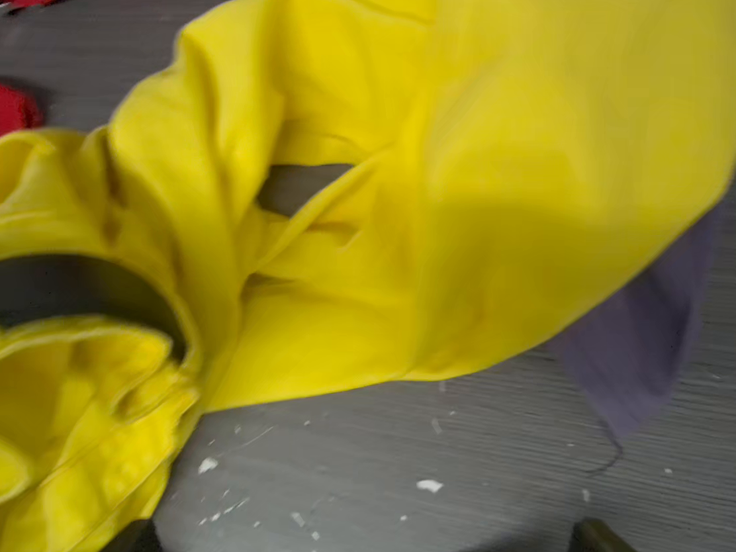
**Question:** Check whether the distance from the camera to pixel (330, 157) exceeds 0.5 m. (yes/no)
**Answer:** no

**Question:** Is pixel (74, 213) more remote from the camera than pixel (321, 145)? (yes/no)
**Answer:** no

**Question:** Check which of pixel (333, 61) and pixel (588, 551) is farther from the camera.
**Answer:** pixel (333, 61)

